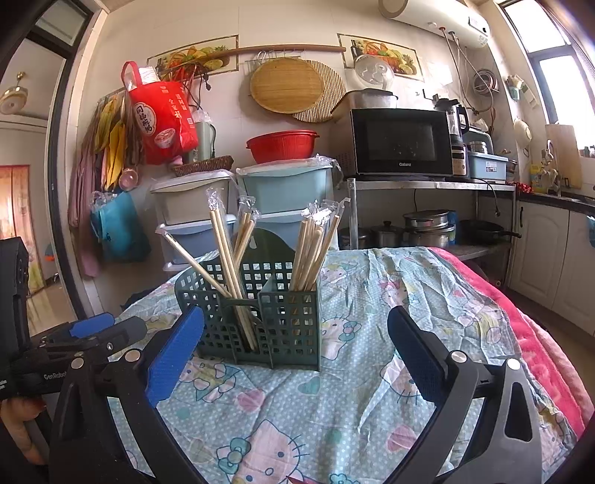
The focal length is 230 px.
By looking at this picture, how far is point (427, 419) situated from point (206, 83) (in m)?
1.404

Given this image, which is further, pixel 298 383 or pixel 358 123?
pixel 358 123

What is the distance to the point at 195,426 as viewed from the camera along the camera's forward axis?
0.158 metres

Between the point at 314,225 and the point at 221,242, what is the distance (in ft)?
0.349

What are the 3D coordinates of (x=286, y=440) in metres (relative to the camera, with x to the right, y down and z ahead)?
(-0.008, 0.175, 0.148)

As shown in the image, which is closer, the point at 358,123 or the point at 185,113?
the point at 358,123

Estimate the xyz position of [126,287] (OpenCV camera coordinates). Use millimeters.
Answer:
(-1017, 254, 1084)

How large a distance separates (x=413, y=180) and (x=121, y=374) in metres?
0.933

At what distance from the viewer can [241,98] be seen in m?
0.971

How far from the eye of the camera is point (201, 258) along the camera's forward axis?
68.4cm

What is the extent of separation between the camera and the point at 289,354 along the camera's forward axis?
24.8 cm

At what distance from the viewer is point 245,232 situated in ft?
0.933

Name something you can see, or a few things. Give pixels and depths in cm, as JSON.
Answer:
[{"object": "light blue cartoon-cat cloth", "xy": [408, 297], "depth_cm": 36.3}, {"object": "dark green lattice utensil caddy", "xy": [260, 317], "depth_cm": 23.9}, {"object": "microwave", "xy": [401, 141], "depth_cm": 70.7}]

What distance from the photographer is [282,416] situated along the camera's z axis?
0.581ft

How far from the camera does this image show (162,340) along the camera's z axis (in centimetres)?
7.6

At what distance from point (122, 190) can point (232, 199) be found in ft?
2.129

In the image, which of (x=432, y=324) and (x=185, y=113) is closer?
(x=432, y=324)

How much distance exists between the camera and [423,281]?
1.376 ft
